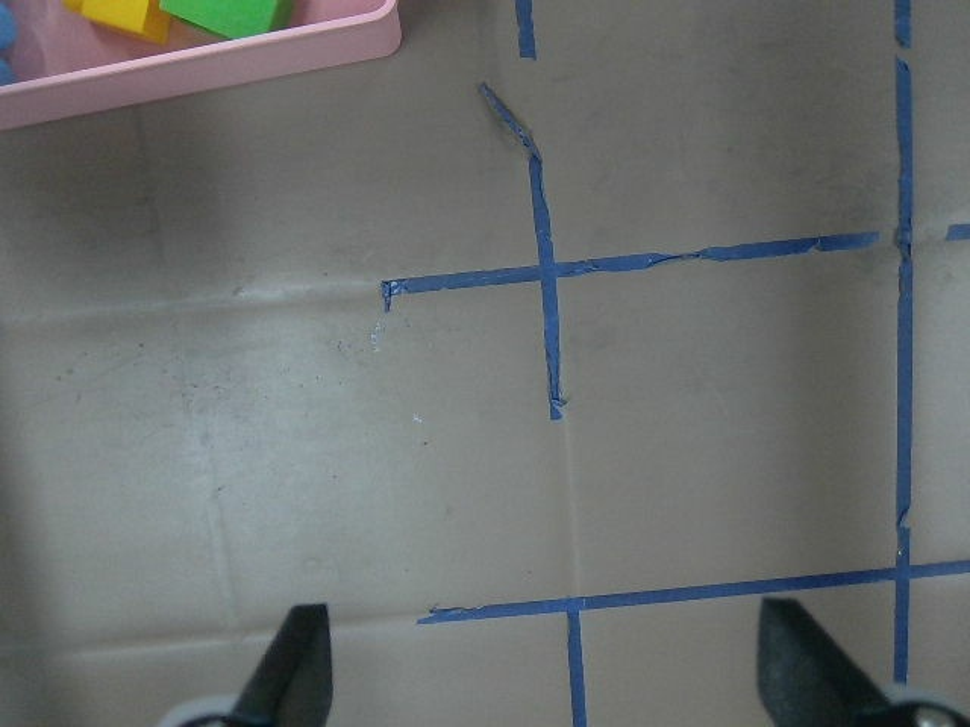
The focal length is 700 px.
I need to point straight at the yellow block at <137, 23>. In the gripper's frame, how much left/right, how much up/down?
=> left by 22.1 cm, then up by 23.0 cm
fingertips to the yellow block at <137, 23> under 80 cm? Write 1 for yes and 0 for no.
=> 1
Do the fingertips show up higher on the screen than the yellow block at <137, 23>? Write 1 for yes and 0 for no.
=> 0
